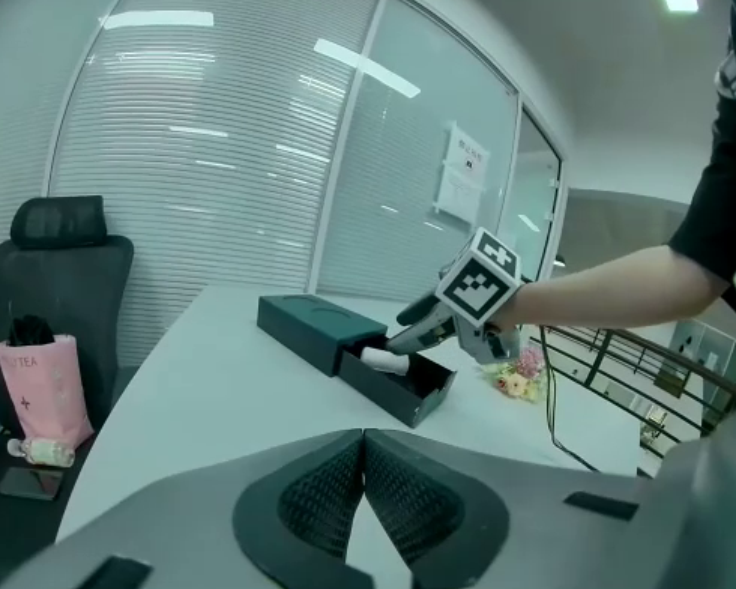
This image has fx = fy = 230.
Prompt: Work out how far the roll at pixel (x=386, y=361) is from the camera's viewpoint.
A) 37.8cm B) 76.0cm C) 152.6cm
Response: A

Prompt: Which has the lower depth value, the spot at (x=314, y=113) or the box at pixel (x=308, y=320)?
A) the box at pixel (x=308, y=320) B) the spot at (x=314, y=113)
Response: A

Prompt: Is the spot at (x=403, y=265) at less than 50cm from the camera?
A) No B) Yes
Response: A

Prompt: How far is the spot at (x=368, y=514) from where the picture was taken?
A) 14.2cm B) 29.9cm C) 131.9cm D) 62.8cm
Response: A

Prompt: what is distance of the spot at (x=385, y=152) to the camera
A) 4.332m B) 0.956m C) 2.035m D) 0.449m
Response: B

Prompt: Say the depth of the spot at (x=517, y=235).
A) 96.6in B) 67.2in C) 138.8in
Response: B

